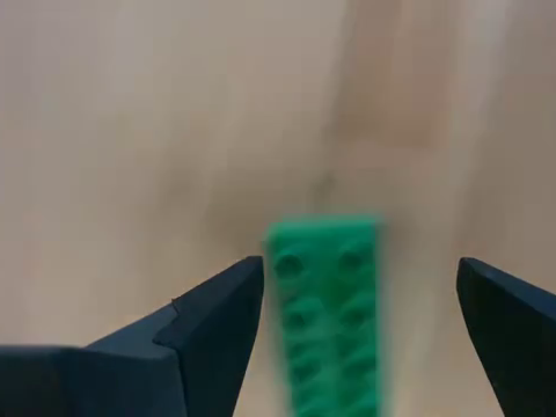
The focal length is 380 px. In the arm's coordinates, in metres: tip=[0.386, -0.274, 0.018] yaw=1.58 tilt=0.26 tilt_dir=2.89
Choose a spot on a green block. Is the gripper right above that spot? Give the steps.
Green block: at (326, 313)
Where the gripper would land: (354, 270)
Offset right in the picture ≈ -0.009 m
Offset up in the picture ≈ -0.014 m
Picture right, in the arm's axes = (cos(yaw), sin(yaw)) = (cos(1.58), sin(1.58)) = (-0.009, 1.000)
Picture up, in the arm's axes = (-sin(yaw), cos(yaw)) = (-1.000, -0.009)
Move = offset right × picture right + offset up × picture up = -0.009 × (-0.009, 1.000) + (-0.014) × (-1.000, -0.009) = (0.014, -0.009) m
New position = tip + move = (0.386, -0.274) + (0.014, -0.009) = (0.400, -0.283) m
Distance to move = √(0.014² + (-0.009)²) = 0.017 m
Lined up (within 0.02 m)? 0.017 < 0.02, so yes
